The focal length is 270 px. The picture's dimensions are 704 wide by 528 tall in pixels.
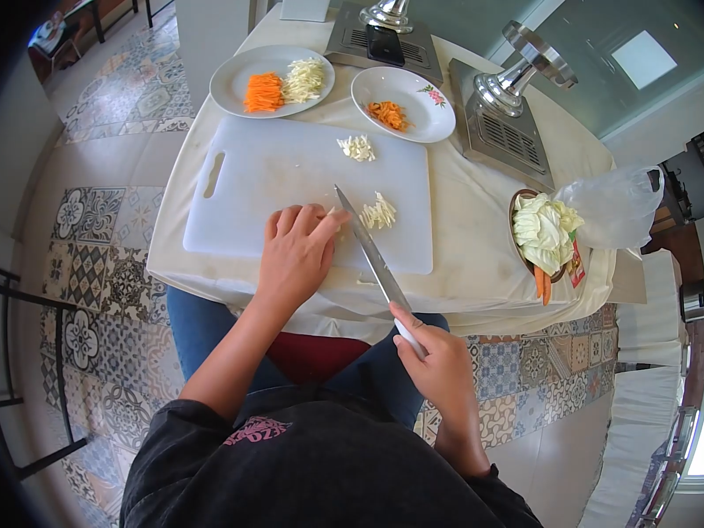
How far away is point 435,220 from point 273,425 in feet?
1.182

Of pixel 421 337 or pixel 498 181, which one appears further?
pixel 498 181

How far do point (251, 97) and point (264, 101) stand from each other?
2.6 cm

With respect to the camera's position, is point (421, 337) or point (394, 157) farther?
point (394, 157)

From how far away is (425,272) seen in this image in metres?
0.385

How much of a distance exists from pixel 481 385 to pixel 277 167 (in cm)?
131.6

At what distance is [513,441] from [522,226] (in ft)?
4.788

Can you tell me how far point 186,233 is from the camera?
0.310 metres

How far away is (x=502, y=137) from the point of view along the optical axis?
0.462m

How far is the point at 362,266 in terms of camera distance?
35.9 centimetres

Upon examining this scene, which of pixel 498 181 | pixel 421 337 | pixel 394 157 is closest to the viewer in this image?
pixel 421 337

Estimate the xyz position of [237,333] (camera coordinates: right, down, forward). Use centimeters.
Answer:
(-13.8, 8.1, 29.6)

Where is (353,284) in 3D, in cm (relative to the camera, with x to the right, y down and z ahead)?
(0.2, 2.7, 36.3)

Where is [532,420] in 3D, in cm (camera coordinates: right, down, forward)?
(107.4, 95.7, 116.7)

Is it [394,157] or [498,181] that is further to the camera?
[498,181]

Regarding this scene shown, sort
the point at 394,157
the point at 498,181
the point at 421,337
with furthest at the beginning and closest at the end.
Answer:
1. the point at 498,181
2. the point at 394,157
3. the point at 421,337

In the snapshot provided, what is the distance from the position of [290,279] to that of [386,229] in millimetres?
153

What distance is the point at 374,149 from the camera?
0.405 meters

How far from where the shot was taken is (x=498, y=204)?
0.453 metres

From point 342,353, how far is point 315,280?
16.21 inches

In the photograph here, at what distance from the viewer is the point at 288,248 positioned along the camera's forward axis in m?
0.303

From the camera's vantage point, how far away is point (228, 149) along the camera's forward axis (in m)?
0.346

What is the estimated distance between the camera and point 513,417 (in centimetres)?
113.6
